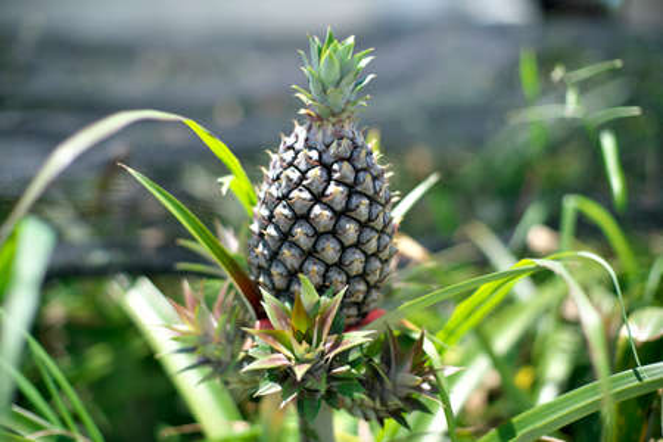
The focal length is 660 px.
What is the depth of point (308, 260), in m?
0.500
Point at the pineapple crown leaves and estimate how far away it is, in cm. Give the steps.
Location: (302, 345)
Endpoints: (267, 394), (341, 290)
Apparent span = sqrt((341 - 267)**2 + (394 - 290)**2) = 128 px
True span ~ 9.1 cm
Distance from the camera = focal length * true span / apparent span = 660 * 9.1 / 128 = 46.9 cm
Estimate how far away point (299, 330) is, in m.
0.480
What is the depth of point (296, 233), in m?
0.490
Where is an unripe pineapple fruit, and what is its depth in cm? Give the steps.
Location: (326, 193)
Endpoints: (332, 34), (346, 323)
Apparent span = sqrt((346 - 332)**2 + (323 - 34)**2) = 289 px
True span ~ 21.8 cm
Distance from the camera = focal length * true span / apparent span = 660 * 21.8 / 289 = 49.8 cm
